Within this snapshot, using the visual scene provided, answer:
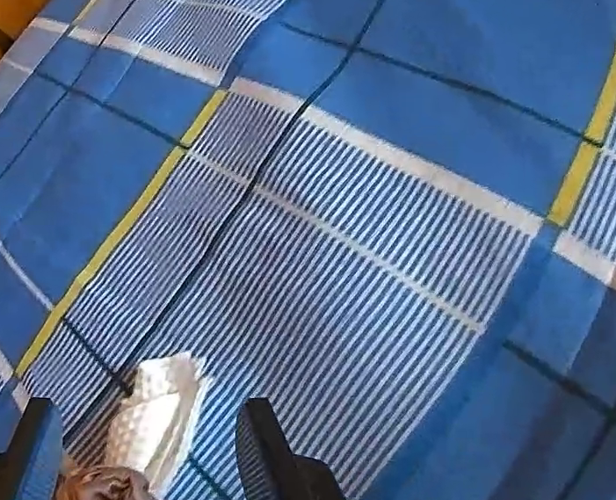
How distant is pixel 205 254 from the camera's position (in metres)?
0.207

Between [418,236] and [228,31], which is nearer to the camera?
[418,236]

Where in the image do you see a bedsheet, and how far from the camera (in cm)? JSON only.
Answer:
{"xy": [467, 24], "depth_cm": 20.8}

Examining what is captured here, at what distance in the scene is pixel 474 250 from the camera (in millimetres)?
172

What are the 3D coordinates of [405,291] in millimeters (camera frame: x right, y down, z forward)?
(32, 13, 175)

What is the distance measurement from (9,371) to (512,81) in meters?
0.249

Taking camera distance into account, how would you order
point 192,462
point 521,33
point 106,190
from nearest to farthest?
1. point 192,462
2. point 521,33
3. point 106,190

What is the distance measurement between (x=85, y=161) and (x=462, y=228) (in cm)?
18.4

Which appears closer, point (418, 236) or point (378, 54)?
point (418, 236)

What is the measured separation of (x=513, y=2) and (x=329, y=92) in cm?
9.4

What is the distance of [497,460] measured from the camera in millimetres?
143

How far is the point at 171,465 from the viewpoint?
159 mm

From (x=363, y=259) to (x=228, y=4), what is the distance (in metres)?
0.163

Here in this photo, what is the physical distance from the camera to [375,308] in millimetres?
176

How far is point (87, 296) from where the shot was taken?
0.715ft

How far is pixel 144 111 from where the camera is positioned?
0.252 m

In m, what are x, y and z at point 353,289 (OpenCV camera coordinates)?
(0.015, 0.013, 0.180)

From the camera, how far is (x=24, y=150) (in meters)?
0.277

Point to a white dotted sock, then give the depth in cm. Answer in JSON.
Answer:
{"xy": [160, 419], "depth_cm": 16.7}
